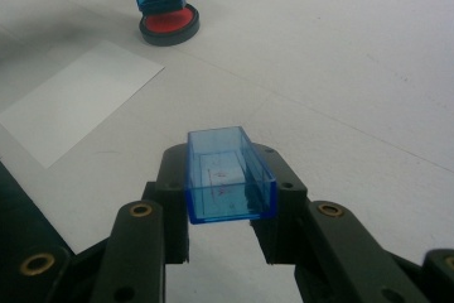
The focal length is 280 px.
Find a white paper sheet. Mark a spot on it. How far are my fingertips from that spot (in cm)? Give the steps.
Where the fingertips would meet: at (215, 167), depth ≈ 11.2 cm
White paper sheet: at (57, 114), depth ≈ 26.6 cm
Ahead = object depth - fingertip depth = 26.6 - 11.2 = 15.4 cm
Right of the fingertips ≈ -14.1 cm
Down from the fingertips ≈ -4.2 cm
Straight-line distance = √(ahead² + right² + down²) = √(15.4² + (-14.1)² + (-4.2)²) = 21.3 cm
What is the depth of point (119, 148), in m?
0.230
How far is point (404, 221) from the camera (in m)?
0.164
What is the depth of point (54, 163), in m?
0.232
